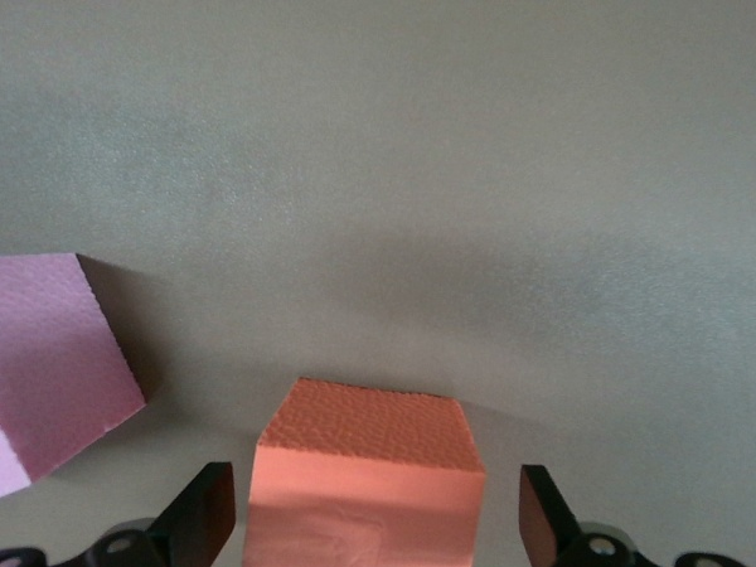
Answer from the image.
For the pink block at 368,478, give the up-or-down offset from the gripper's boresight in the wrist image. About 23 millimetres up.
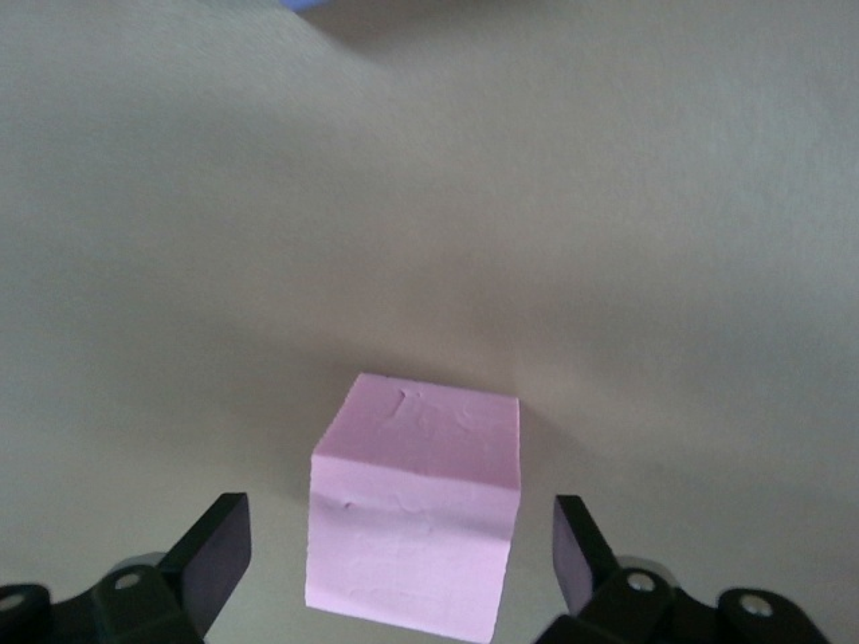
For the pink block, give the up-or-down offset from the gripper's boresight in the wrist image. About 19 millimetres up.
